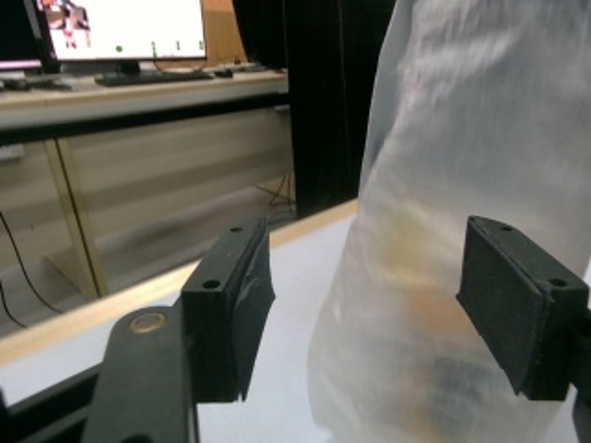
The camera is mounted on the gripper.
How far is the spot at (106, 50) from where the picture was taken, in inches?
62.7 inches
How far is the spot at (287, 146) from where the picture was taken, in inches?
82.3 inches
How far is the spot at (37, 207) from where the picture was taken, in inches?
53.3 inches
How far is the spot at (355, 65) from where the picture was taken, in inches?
58.7 inches
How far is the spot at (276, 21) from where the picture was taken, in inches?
82.8 inches
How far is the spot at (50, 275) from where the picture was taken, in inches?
66.4 inches
